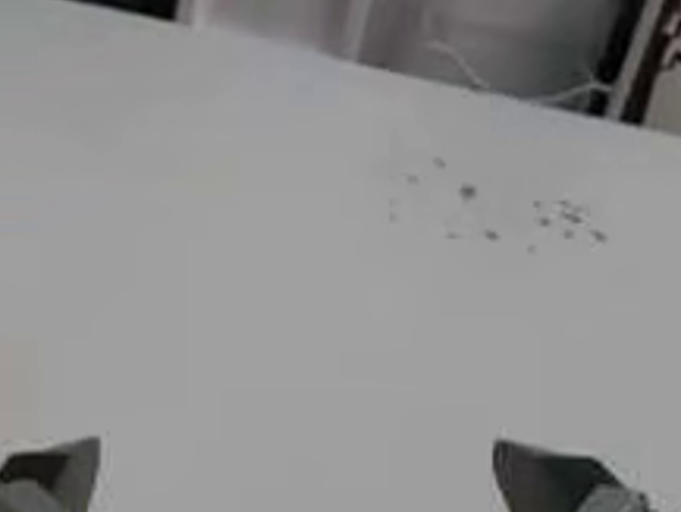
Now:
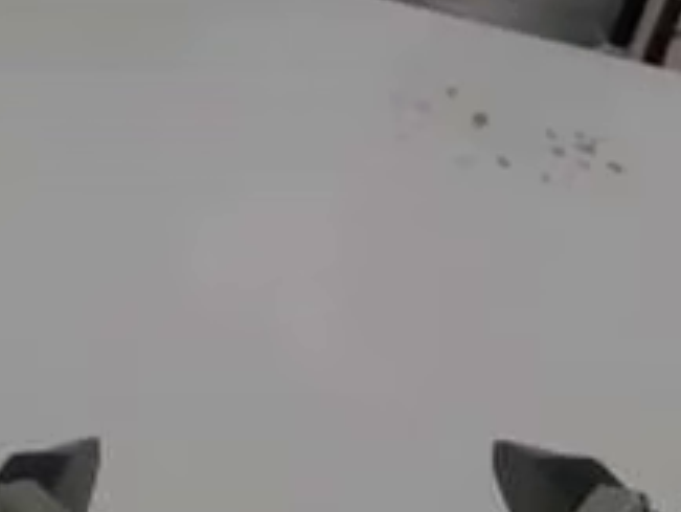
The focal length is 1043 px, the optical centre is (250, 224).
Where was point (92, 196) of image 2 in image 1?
[99, 288]
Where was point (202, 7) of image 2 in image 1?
[198, 85]
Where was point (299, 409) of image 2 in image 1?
[302, 499]
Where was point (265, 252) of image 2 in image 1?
[265, 339]
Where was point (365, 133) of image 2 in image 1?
[358, 211]
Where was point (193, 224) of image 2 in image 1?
[196, 313]
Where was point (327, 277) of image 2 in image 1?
[325, 363]
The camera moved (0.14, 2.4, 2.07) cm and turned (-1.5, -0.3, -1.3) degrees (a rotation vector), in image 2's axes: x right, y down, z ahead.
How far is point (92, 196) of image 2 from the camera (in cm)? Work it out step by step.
Match in image 1: (99, 288)
Lens distortion: small
Without the rotation = (99, 288) rotated by (1.5, 0.3, 1.3) degrees = (104, 257)
Shift in y = 257 - 196 = 61 px
Pixels from centre = 257 - 224 = 33 px
Depth = (focal length × move down - pixels from centre × move ahead) / shift = (1043 × 2.4 - 33 × 2.07) / 61 = (2503.2 - 68.31) / 61 = 2434.89 / 61 = 39.9 cm
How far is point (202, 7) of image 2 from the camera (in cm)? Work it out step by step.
Match in image 1: (198, 85)
Lens distortion: small
Without the rotation = (198, 85) rotated by (1.5, 0.3, 1.3) degrees = (207, 56)
Shift in y = 56 - 7 = 49 px
Pixels from centre = 56 - 224 = -168 px
Depth = (focal length × move down - pixels from centre × move ahead) / shift = (1043 × 2.4 - (-168) × 2.07) / 49 = (2503.2 - (-347.76)) / 49 = 2850.96 / 49 = 58.2 cm
